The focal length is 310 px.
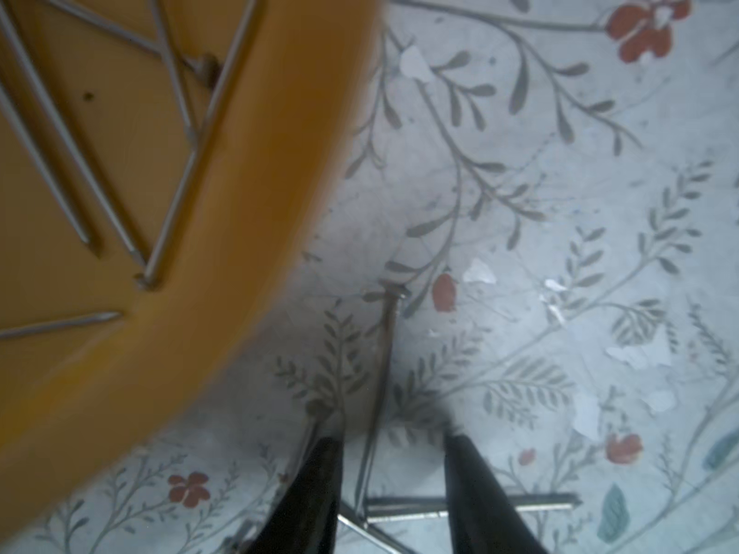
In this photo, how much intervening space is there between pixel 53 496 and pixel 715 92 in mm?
216

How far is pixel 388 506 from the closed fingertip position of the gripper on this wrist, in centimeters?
2.2

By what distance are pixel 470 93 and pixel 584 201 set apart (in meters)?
0.040

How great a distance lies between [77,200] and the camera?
81 millimetres

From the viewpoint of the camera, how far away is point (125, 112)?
0.075 metres

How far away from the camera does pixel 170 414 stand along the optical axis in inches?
3.80

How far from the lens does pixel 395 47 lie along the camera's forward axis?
7.2cm

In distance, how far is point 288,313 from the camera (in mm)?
88

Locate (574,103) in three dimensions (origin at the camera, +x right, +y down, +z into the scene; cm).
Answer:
(5.0, -4.0, 7.3)

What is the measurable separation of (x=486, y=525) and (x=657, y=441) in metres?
0.077

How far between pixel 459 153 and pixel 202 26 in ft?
0.209

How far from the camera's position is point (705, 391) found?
0.293 feet

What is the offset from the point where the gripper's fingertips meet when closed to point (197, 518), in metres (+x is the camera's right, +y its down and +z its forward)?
(-0.062, 0.023, 0.010)

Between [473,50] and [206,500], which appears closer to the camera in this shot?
[473,50]

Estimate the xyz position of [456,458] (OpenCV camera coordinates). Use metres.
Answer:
(0.024, 0.046, 0.083)

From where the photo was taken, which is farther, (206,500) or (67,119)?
(206,500)

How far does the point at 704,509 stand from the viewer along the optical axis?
3.91 inches

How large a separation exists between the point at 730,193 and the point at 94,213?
164 mm

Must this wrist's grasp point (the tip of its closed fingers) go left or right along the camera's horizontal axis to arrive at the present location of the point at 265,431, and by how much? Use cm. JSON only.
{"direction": "left", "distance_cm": 3.8}

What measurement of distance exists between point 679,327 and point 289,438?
120mm

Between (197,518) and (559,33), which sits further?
(197,518)

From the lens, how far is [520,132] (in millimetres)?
75

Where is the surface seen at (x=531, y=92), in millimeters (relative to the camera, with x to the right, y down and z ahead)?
(39, -42, 73)

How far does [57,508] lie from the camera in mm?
106

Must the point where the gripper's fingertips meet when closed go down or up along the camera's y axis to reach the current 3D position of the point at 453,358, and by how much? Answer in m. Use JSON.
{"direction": "up", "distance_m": 0.028}
